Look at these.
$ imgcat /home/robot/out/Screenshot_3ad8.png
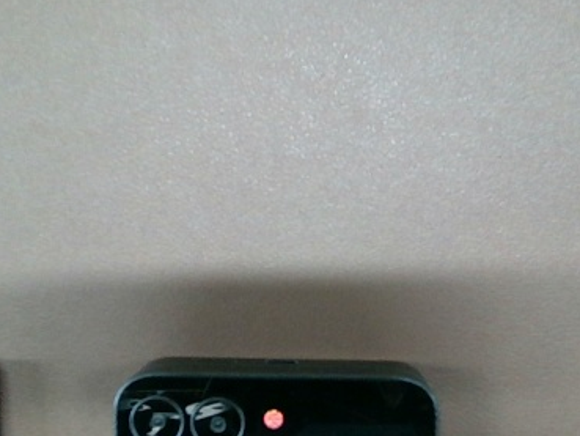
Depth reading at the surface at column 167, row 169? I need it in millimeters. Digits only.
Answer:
145
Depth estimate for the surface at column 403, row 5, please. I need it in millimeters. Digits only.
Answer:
142
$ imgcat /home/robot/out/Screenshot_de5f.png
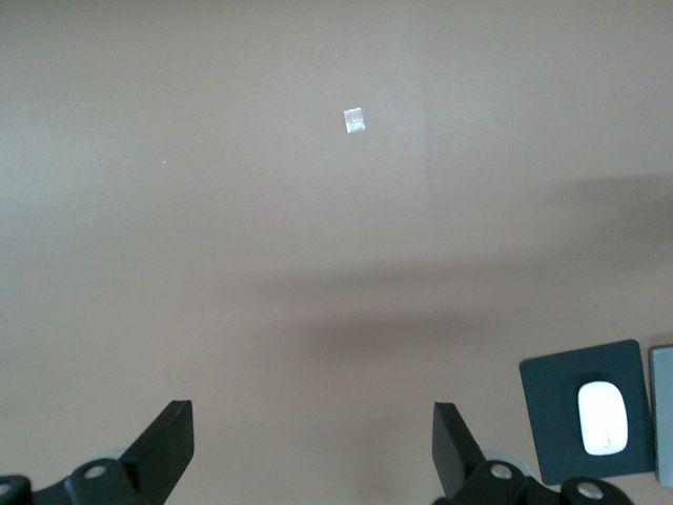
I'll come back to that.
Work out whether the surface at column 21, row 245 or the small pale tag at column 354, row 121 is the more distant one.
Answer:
surface at column 21, row 245
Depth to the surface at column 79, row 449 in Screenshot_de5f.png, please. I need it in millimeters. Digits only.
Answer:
690
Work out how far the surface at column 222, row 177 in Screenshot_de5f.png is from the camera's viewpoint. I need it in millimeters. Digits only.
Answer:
581
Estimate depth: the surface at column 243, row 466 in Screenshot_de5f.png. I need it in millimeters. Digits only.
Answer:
659
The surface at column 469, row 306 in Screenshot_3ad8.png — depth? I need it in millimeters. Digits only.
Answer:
141
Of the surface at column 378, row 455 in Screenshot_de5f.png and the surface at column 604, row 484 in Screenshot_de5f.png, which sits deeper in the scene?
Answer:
surface at column 378, row 455 in Screenshot_de5f.png
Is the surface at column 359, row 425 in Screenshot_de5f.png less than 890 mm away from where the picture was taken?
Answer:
yes
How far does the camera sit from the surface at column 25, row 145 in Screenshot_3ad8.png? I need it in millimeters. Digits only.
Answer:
147
